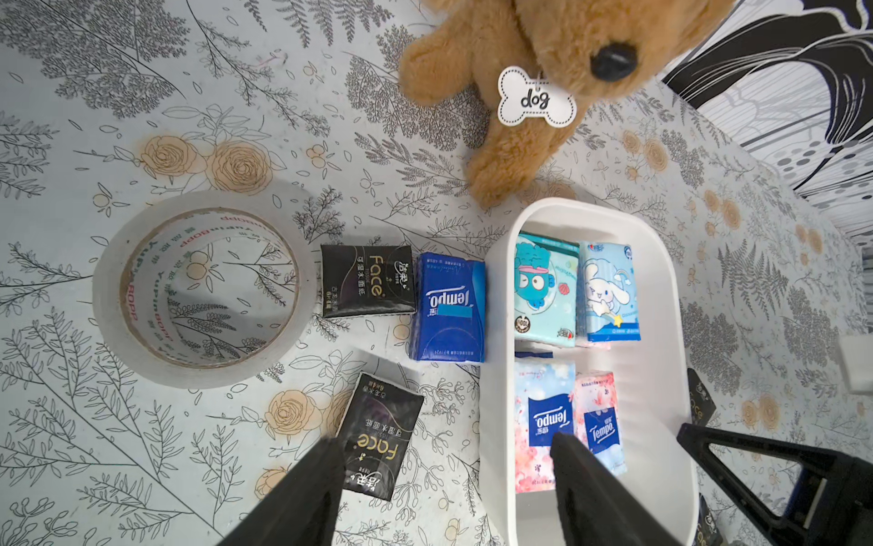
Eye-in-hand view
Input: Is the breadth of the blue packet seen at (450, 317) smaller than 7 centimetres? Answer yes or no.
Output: Yes.
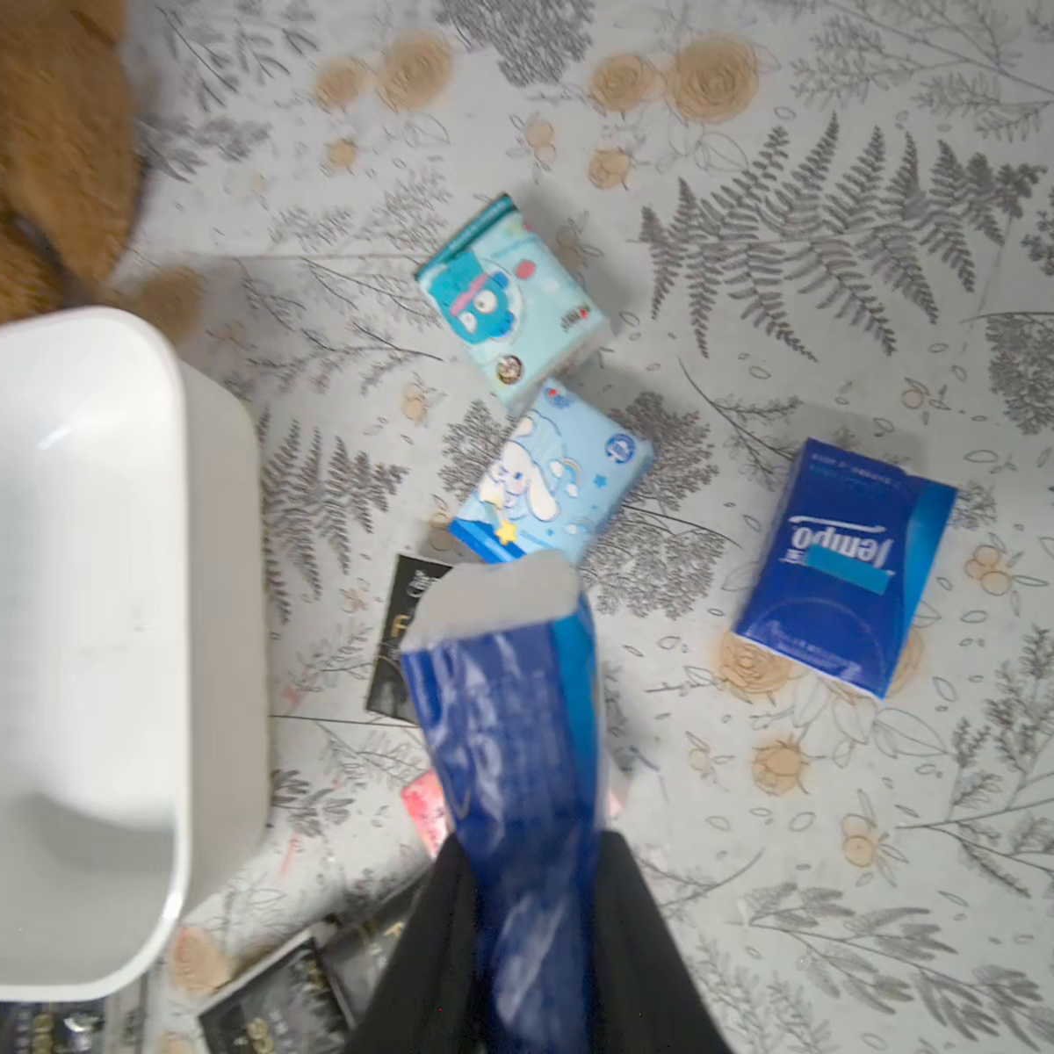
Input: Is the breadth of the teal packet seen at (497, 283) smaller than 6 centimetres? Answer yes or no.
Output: Yes.
